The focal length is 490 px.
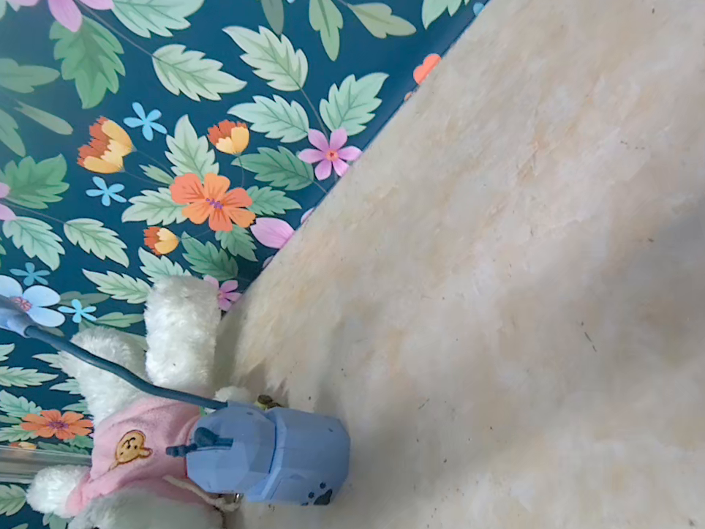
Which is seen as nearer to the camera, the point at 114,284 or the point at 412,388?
the point at 412,388

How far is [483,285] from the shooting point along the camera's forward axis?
31.1 cm

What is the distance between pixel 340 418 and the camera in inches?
15.24

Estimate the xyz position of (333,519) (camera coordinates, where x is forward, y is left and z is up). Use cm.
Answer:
(35.1, 1.1, -17.2)

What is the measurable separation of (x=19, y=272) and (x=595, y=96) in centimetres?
61.4

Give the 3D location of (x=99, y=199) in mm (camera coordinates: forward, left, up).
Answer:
(573, 242, 56)

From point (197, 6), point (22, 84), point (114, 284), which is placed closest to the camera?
point (197, 6)

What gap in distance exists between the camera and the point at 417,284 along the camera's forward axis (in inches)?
14.44

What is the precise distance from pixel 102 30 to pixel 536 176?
14.41 inches

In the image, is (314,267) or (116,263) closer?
(314,267)

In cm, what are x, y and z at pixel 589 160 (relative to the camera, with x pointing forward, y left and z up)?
(27.4, -14.1, 5.7)

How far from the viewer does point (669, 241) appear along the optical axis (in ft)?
0.705

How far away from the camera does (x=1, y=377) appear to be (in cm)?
74.8

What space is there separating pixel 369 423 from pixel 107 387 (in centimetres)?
32.9

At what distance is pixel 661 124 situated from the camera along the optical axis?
24.2cm

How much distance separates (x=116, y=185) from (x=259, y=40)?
206mm

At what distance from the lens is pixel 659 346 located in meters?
0.201

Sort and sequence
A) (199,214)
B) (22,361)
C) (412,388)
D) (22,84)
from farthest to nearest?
1. (22,361)
2. (199,214)
3. (22,84)
4. (412,388)

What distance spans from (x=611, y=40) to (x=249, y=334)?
45.3 centimetres

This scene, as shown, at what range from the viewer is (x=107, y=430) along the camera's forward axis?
515 mm

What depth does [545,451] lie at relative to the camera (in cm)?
23.0

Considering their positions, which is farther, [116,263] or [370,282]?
[116,263]

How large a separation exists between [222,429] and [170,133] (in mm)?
303
